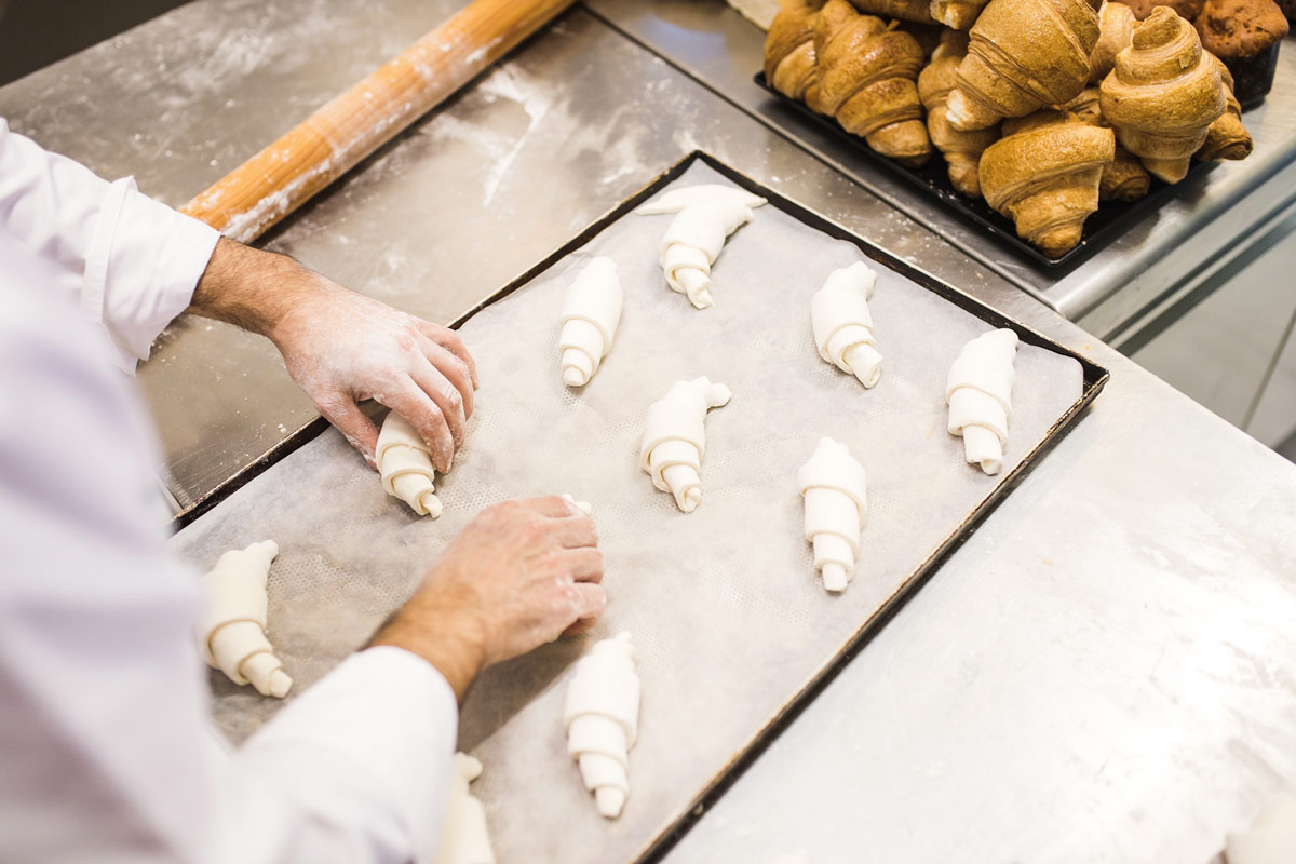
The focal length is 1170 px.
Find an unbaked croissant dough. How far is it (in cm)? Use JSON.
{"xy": [604, 720], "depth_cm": 79.5}
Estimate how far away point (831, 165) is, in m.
1.18
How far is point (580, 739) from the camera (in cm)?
79.2
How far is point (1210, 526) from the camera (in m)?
0.90
